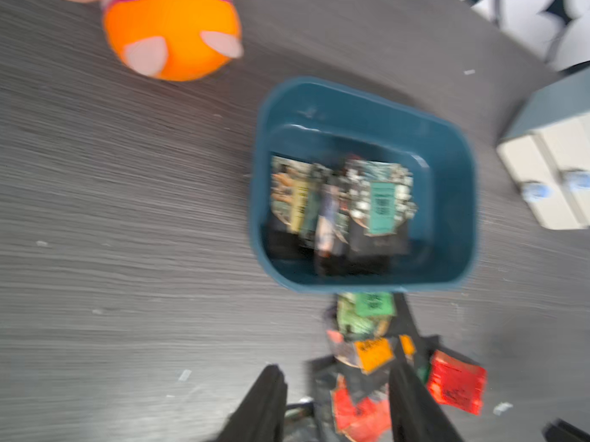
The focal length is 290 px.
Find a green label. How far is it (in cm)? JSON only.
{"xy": [383, 191], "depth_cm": 28.8}
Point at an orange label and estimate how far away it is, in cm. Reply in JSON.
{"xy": [374, 352], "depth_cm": 29.7}
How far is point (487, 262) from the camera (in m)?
0.418
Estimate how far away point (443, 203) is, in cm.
35.4
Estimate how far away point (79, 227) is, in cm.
21.3
